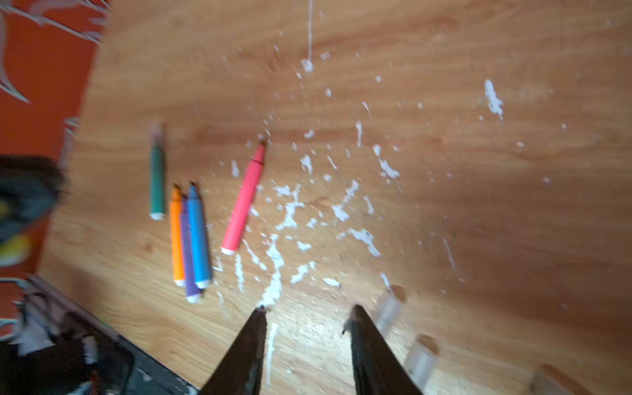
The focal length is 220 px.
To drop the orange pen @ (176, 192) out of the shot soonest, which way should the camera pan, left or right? right
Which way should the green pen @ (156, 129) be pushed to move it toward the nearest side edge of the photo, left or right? left
